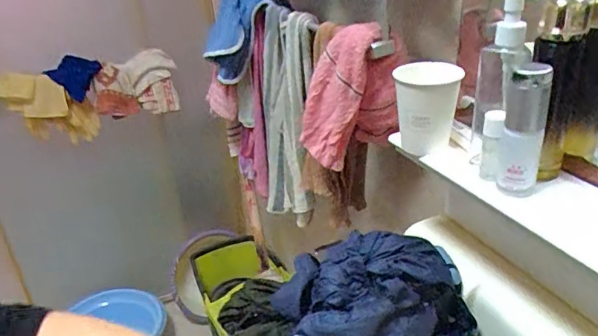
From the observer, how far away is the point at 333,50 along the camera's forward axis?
2.123ft

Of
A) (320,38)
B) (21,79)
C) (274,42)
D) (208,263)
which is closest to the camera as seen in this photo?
(320,38)

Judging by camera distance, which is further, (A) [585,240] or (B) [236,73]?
(B) [236,73]

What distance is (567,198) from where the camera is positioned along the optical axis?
49.3 centimetres

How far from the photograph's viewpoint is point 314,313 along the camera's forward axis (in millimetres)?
533

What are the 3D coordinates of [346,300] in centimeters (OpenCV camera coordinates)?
(5.2, 14.3, 53.0)

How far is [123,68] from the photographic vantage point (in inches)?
59.40

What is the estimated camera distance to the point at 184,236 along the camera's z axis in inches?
73.73

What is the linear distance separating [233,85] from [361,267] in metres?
0.597

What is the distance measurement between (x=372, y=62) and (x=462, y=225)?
26.1cm

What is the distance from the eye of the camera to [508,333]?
59.2cm

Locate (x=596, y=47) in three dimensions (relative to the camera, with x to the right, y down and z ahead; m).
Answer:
(0.282, -0.114, 0.465)

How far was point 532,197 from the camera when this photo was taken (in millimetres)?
494

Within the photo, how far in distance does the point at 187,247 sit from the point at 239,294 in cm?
124.2

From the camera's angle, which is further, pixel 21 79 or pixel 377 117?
pixel 21 79

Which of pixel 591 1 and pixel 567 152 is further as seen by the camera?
pixel 567 152

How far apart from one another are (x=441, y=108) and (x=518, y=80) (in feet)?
0.406

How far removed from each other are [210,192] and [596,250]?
4.492ft

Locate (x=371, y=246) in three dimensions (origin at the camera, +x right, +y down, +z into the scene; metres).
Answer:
(0.084, 0.091, 0.567)

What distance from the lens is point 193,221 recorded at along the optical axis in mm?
1835

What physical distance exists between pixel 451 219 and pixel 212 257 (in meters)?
1.271

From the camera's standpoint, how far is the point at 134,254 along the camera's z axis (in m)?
1.955

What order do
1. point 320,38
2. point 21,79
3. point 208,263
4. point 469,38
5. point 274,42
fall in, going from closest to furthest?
1. point 469,38
2. point 320,38
3. point 274,42
4. point 21,79
5. point 208,263
